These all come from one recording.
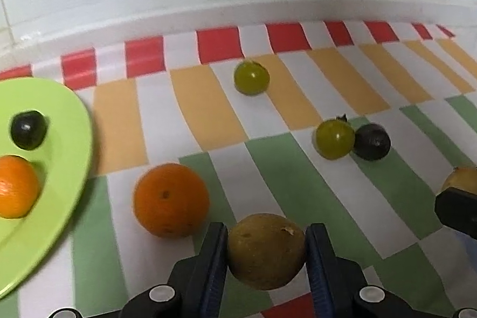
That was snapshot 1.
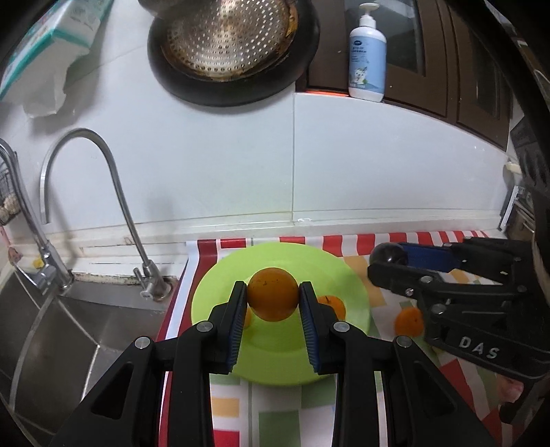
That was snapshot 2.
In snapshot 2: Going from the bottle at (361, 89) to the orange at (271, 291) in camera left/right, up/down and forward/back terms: 13.6cm left, 24.8cm down and 13.7cm back.
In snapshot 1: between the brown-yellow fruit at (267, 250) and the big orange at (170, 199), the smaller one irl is the brown-yellow fruit.
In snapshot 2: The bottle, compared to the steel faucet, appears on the right side in the image.
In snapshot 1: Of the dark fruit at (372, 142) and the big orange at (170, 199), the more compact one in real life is the dark fruit.
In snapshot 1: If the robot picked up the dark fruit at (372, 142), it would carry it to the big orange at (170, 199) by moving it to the left in the frame.
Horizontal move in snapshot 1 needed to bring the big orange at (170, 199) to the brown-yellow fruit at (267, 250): right.
